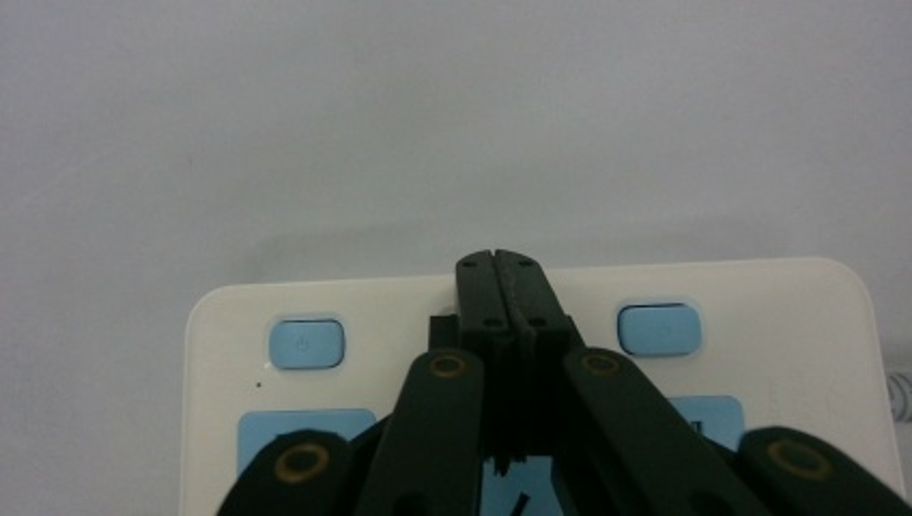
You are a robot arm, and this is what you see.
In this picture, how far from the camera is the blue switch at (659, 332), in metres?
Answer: about 0.108 m
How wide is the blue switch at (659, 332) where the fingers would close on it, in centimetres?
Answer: about 1.1 cm
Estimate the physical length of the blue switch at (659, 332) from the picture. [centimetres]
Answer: about 1.9 cm
